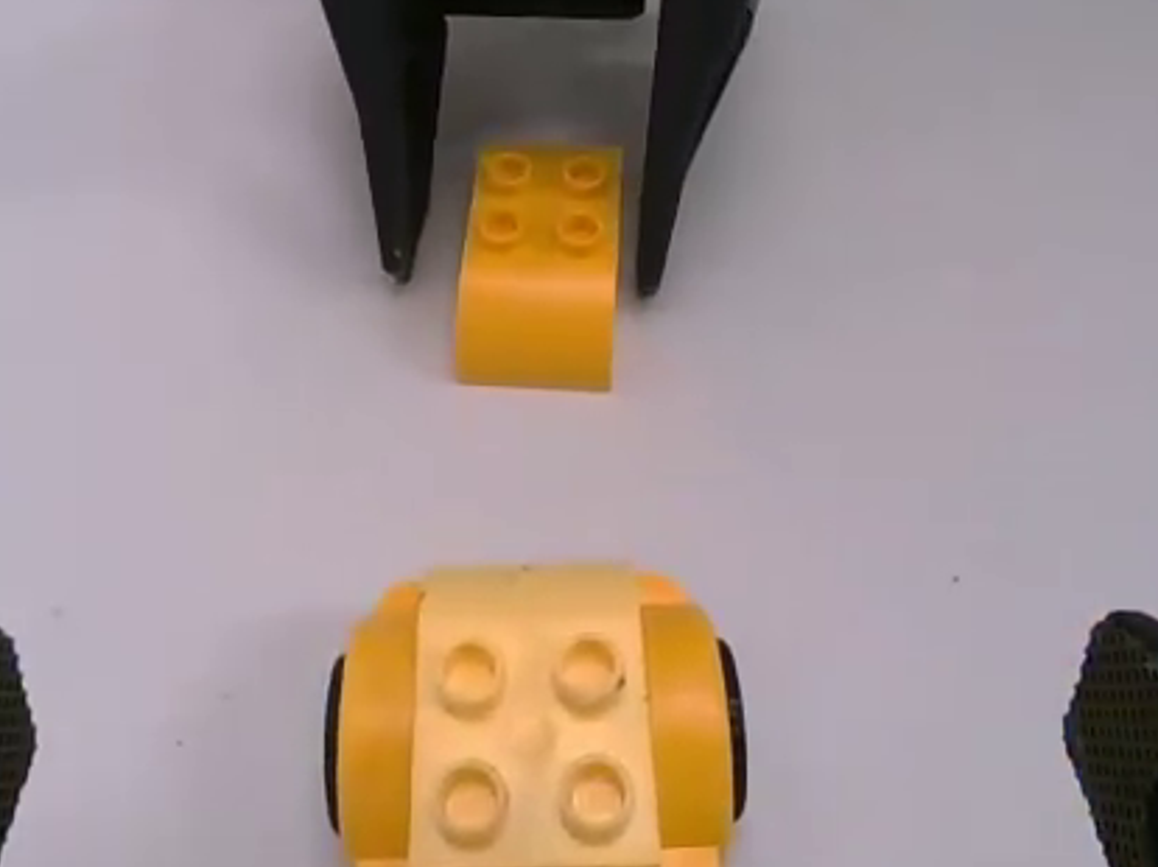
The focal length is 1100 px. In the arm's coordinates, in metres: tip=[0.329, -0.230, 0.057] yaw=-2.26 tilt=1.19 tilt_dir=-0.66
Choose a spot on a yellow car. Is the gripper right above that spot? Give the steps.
Yellow car: at (532, 722)
Where the gripper would land: (584, 846)
Offset right in the image ≈ -0.006 m
Offset up in the image ≈ 0.016 m
Image right, in the arm's axes = (cos(yaw), sin(yaw)) = (cos(-2.26), sin(-2.26)) = (-0.636, -0.772)
Image up, in the arm's axes = (-sin(yaw), cos(yaw)) = (0.772, -0.636)
Move = offset right · image right + offset up · image up = -0.006 · (-0.636, -0.772) + 0.016 · (0.772, -0.636) = (0.016, -0.006) m
New position = tip + move = (0.329, -0.230) + (0.016, -0.006) = (0.345, -0.236) m
Distance to move = √(0.016² + (-0.006)²) = 0.017 m
Lined up (within 0.02 m)? 0.017 < 0.02, so yes
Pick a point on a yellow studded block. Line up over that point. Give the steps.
Yellow studded block: at (544, 225)
Where the gripper would land: (584, 846)
Offset right in the image ≈ -0.005 m
Offset up in the image ≈ 0.120 m
Image right, in the arm's axes = (cos(yaw), sin(yaw)) = (cos(-2.26), sin(-2.26)) = (-0.636, -0.772)
Image up, in the arm's axes = (-sin(yaw), cos(yaw)) = (0.772, -0.636)
Move = offset right · image right + offset up · image up = -0.005 · (-0.636, -0.772) + 0.120 · (0.772, -0.636) = (0.096, -0.072) m
New position = tip + move = (0.329, -0.230) + (0.096, -0.072) = (0.425, -0.302) m
Distance to move = √(0.096² + (-0.072)²) = 0.120 m
Lined up before moving (within 0.02 m)? 0.120 ≥ 0.02, so no
